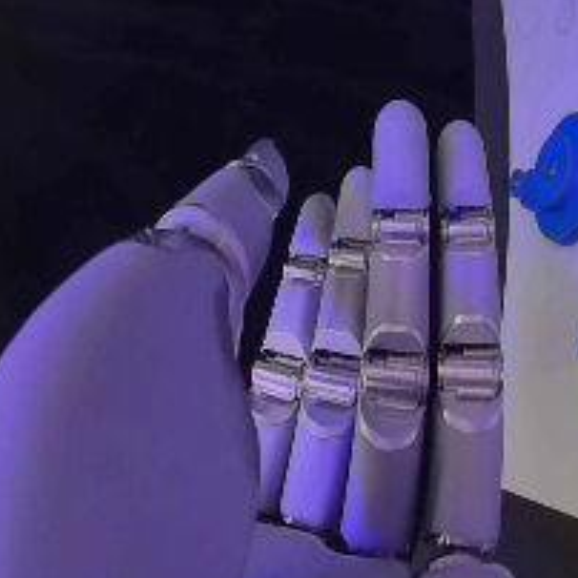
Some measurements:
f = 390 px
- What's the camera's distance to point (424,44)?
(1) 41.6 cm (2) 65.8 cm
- (2) 65.8 cm
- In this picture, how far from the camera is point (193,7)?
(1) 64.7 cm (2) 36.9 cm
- (1) 64.7 cm
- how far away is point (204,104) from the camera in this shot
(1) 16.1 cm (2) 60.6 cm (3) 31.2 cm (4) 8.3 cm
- (2) 60.6 cm
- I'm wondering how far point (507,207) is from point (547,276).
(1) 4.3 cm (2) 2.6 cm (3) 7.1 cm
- (3) 7.1 cm
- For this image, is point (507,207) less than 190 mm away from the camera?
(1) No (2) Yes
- (1) No
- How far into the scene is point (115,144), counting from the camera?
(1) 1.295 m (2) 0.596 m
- (2) 0.596 m
